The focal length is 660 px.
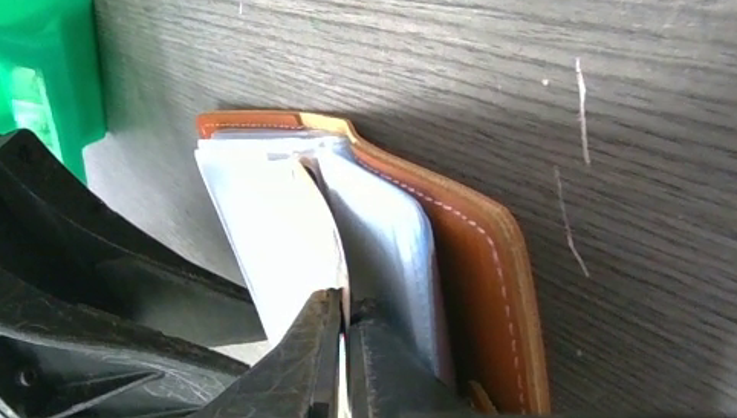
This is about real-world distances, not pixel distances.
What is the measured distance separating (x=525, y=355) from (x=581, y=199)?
0.113 feet

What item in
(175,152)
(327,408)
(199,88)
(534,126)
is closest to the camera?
(327,408)

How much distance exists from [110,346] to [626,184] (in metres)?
0.167

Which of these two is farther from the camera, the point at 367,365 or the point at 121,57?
the point at 121,57

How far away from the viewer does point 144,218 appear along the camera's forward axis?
1.213 feet

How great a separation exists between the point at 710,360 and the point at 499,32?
0.061 meters

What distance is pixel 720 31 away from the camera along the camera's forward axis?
3.16 inches

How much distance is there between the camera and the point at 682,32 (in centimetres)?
8.4

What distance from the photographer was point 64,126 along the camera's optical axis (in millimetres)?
296

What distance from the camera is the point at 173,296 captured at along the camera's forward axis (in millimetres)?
245

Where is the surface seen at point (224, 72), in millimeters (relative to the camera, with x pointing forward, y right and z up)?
(201, -44, 41)

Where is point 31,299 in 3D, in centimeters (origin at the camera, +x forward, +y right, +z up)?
(20.5, -10.6, -2.8)

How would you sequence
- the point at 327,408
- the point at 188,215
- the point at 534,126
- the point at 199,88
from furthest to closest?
the point at 188,215
the point at 199,88
the point at 534,126
the point at 327,408

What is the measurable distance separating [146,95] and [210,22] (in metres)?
0.091

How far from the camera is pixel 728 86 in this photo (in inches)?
3.24

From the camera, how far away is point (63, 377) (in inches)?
8.80

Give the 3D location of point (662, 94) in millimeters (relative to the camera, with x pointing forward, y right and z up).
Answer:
(90, 40, 15)

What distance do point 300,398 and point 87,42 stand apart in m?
0.251

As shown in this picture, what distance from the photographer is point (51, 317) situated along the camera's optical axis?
20.5 cm

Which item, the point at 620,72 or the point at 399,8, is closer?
the point at 620,72

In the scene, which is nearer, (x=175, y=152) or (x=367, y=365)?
(x=367, y=365)

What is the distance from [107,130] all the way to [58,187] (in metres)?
0.122

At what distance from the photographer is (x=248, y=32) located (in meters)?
0.177
